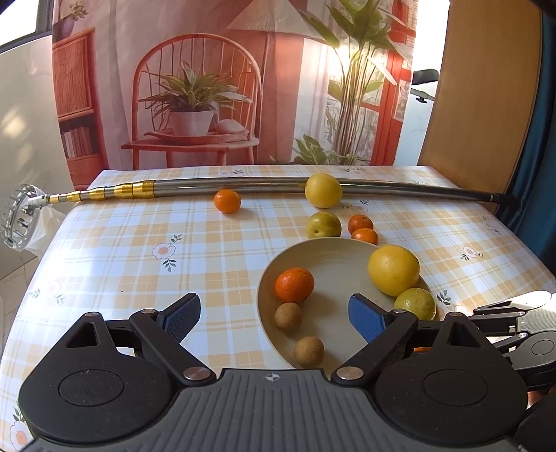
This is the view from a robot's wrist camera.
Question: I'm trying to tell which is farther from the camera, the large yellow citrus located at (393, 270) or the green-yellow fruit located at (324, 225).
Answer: the green-yellow fruit

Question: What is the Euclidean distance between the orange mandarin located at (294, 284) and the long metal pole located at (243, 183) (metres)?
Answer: 0.237 m

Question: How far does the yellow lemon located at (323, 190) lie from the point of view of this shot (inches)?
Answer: 15.4 in

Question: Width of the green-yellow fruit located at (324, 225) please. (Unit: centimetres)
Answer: 4.5 cm

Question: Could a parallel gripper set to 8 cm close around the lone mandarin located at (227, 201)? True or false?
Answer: true

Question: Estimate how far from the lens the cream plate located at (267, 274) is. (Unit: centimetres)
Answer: 26.1 cm

